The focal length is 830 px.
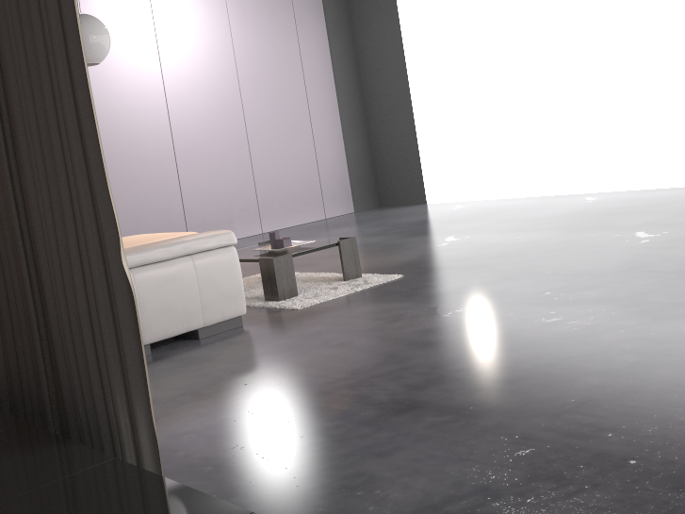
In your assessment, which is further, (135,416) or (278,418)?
(278,418)

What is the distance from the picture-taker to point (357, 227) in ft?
29.1

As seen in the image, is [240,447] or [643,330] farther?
[643,330]

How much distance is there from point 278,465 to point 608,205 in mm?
5712

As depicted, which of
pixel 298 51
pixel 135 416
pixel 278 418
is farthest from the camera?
pixel 298 51

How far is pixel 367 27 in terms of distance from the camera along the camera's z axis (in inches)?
419

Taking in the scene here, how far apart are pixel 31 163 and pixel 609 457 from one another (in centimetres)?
173

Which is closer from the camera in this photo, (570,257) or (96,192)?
(96,192)

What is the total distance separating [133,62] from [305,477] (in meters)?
7.21

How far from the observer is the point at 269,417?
2973 mm

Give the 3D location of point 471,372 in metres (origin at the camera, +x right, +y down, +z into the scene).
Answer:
(0.47, 0.42, 3.13)

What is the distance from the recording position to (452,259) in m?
5.78

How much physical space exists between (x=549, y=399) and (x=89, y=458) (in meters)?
1.47

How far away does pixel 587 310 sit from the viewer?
12.4 feet

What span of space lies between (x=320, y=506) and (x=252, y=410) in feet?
3.06

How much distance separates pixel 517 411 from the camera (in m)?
2.65

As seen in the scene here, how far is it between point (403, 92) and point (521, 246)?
4.97 meters

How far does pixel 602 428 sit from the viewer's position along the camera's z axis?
2411mm

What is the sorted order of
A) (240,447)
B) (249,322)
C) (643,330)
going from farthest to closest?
(249,322) → (643,330) → (240,447)

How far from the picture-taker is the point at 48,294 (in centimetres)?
238

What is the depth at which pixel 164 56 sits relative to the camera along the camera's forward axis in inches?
353

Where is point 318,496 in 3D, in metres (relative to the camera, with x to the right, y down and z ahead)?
(-0.06, 0.62, 2.25)

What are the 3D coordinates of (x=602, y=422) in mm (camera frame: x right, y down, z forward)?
(746, 469, 2460)
